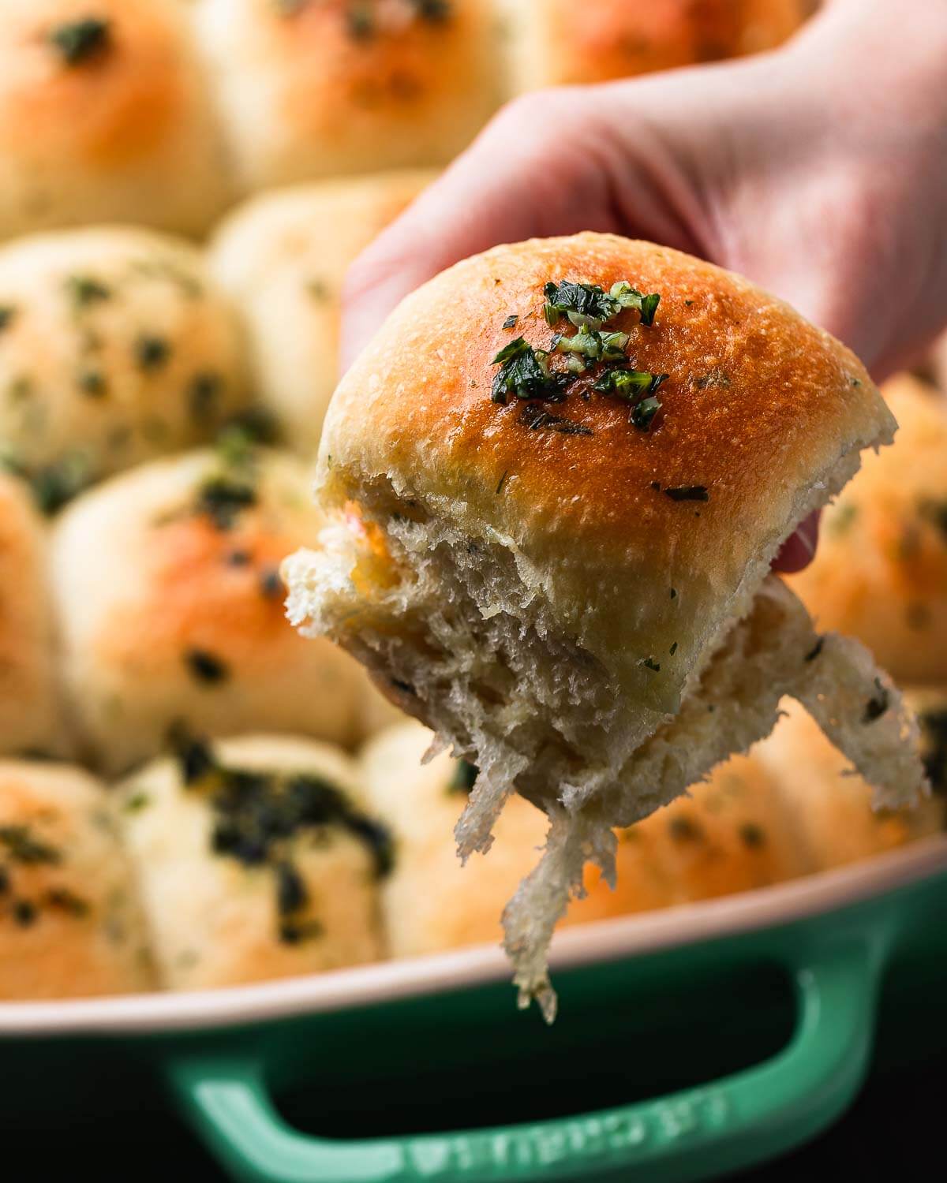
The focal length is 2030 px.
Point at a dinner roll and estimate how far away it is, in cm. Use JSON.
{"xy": [592, 535], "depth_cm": 20.8}
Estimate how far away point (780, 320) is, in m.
0.224
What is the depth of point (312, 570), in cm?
23.2
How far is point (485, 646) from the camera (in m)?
0.228
